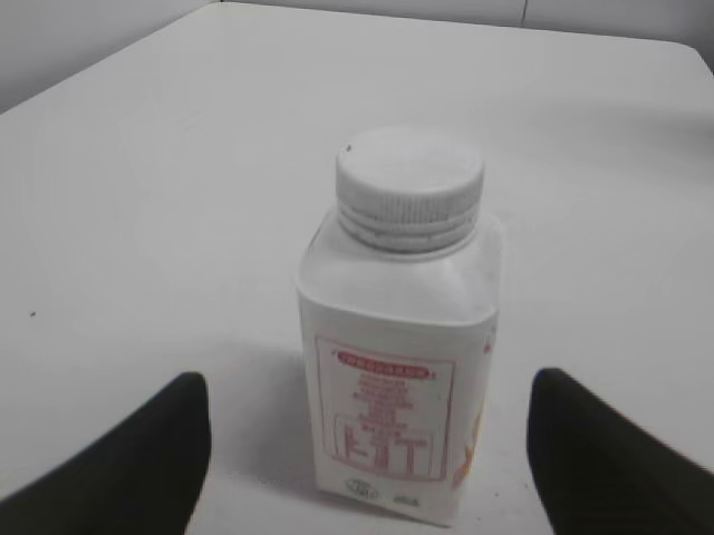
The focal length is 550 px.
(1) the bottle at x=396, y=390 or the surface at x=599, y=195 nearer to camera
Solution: bottle at x=396, y=390
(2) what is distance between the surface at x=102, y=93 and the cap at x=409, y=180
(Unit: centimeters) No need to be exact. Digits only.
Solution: 42
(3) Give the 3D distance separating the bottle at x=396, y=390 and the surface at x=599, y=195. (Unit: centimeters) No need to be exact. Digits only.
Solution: 26
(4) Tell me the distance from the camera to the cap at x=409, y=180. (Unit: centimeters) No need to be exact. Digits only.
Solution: 13
